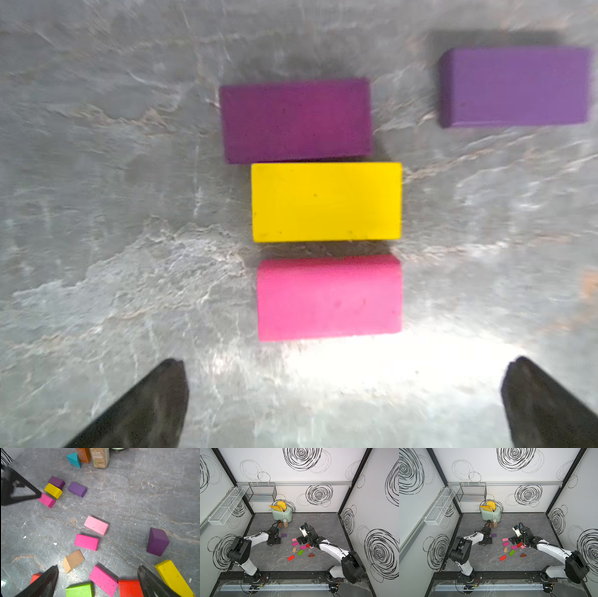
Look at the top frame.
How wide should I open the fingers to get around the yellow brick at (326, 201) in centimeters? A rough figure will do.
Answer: That'd be about 3 cm.
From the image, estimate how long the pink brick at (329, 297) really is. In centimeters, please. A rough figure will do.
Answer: My estimate is 6 cm.
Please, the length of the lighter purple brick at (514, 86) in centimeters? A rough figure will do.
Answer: I'd put the lighter purple brick at (514, 86) at 6 cm.
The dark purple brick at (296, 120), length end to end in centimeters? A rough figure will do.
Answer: Roughly 6 cm at its longest.
